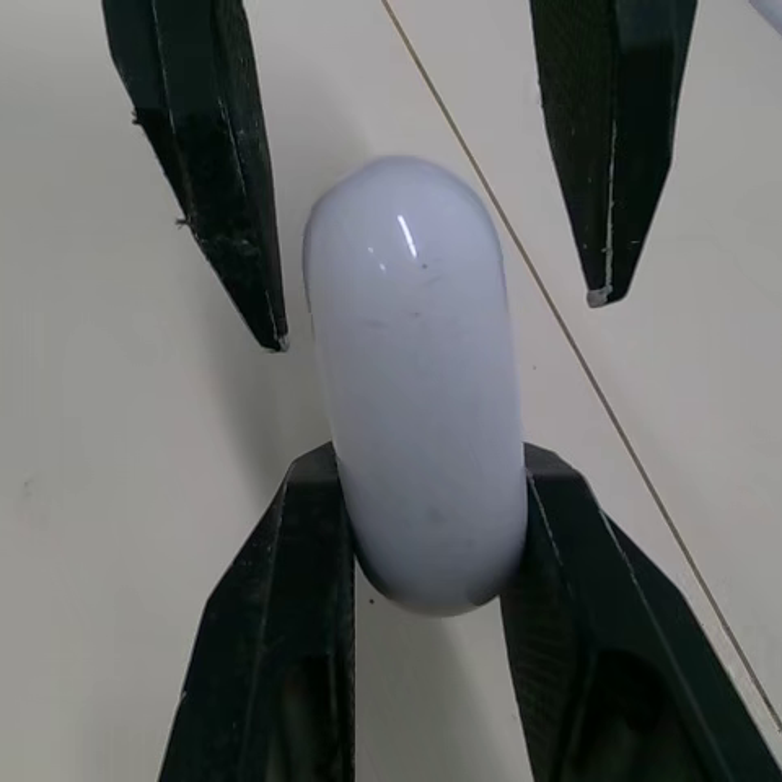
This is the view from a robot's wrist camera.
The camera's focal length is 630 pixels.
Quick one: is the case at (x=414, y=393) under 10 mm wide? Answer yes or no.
no
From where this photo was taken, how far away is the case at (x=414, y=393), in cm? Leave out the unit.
6.5
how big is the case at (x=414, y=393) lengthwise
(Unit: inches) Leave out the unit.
2.1
